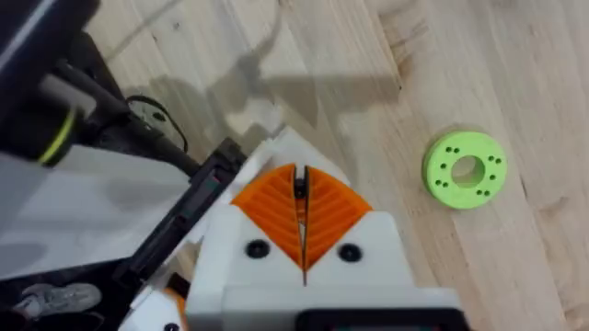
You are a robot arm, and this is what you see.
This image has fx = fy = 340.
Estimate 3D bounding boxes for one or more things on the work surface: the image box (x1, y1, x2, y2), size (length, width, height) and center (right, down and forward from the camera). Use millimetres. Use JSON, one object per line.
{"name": "green plastic ring", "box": [422, 131, 507, 209], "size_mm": [90, 85, 21], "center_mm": [188, 3, 379]}

